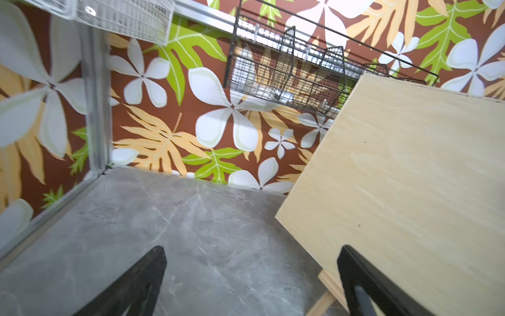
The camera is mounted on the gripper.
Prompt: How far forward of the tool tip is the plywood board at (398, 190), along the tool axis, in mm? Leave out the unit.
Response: 137

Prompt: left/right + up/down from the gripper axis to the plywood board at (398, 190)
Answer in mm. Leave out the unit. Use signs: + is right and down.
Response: [206, 63]

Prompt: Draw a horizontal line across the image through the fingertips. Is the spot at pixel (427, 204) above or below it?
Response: above

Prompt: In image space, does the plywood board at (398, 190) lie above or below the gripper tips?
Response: above

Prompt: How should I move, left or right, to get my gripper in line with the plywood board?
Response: right

